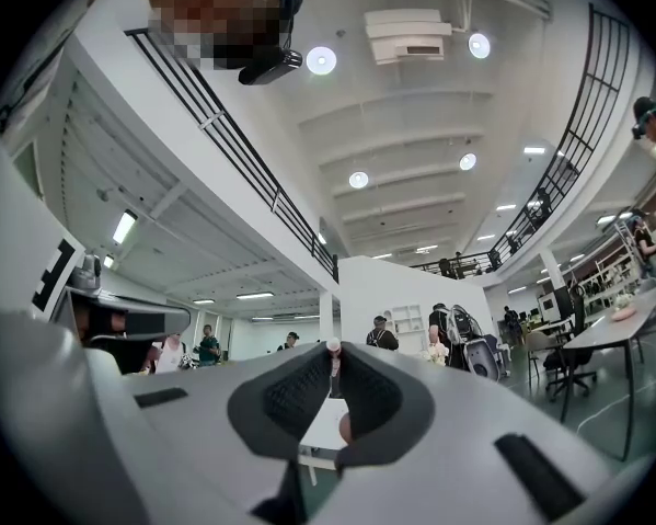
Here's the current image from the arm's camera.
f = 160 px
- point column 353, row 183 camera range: 4.37 m
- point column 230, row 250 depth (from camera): 2.87 m
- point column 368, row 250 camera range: 9.44 m
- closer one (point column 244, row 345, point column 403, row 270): point column 403, row 270
